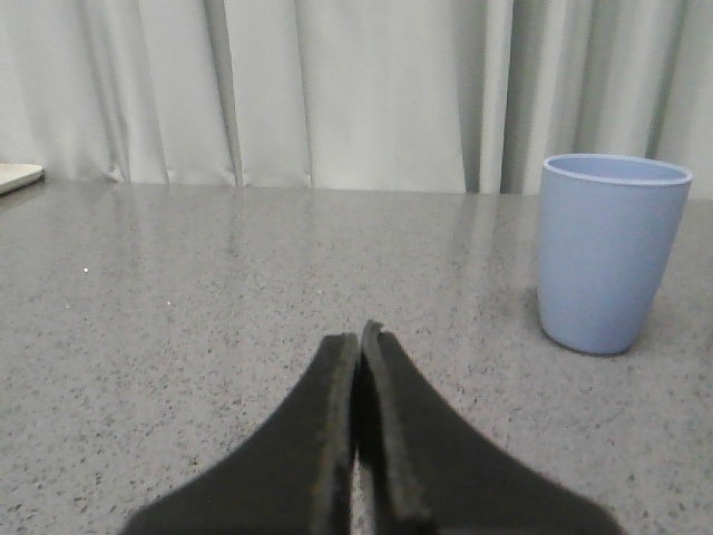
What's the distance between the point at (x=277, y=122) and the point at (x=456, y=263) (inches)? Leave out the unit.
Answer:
12.4
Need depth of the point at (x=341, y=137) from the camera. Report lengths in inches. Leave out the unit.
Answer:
27.0
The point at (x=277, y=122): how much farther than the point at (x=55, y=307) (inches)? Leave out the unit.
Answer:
11.5
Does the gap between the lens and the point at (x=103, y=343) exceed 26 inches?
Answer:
No
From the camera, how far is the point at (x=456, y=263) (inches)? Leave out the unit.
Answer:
18.1
